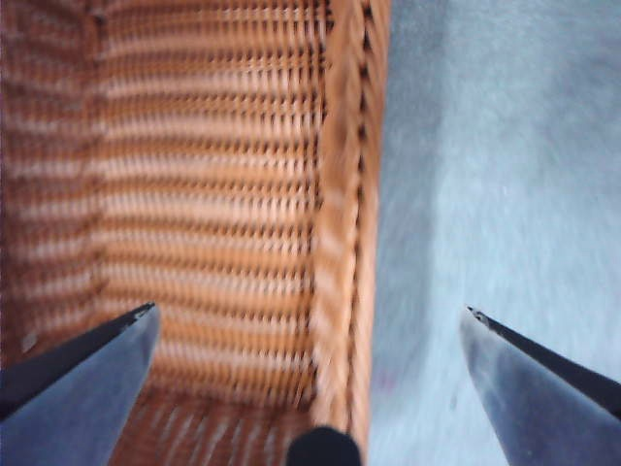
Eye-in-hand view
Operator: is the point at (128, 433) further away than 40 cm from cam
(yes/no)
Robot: No.
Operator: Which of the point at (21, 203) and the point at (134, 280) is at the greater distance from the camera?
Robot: point at (134, 280)
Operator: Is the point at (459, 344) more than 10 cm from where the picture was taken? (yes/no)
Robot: Yes.
